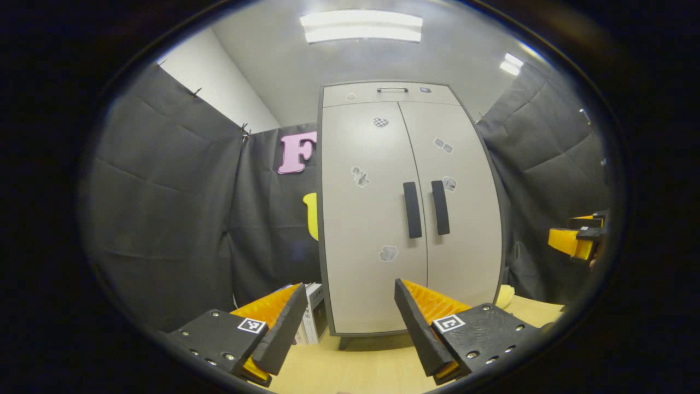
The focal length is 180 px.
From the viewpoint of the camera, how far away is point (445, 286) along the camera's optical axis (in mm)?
376

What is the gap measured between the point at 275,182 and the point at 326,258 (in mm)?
807

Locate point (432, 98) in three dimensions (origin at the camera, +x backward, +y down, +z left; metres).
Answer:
(-0.502, -0.431, -0.317)

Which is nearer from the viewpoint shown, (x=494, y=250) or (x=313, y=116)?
(x=494, y=250)

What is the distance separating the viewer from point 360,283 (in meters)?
0.417

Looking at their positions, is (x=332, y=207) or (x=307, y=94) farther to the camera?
(x=307, y=94)

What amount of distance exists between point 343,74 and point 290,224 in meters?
1.998

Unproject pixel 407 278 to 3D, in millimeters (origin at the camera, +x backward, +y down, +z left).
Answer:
(-401, 236, -154)

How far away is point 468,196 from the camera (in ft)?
1.388

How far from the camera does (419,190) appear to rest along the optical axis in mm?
440

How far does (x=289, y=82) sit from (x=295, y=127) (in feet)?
3.966

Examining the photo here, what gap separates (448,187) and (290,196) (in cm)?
89.9

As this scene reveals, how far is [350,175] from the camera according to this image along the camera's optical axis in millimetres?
474

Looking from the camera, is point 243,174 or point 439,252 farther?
point 243,174

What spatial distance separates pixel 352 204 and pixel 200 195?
86.2 cm

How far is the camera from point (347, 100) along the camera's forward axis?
53.5cm

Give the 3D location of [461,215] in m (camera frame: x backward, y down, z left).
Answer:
(-0.415, 0.052, -0.316)

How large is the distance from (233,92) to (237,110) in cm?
26.3

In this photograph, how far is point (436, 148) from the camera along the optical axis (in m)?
0.463

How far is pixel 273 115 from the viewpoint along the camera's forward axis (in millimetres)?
2270

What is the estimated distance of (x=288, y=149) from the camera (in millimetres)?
1122

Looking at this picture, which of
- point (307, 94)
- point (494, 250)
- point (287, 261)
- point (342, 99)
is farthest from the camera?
point (307, 94)

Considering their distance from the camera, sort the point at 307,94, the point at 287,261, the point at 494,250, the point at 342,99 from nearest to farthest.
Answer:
the point at 494,250 < the point at 342,99 < the point at 287,261 < the point at 307,94
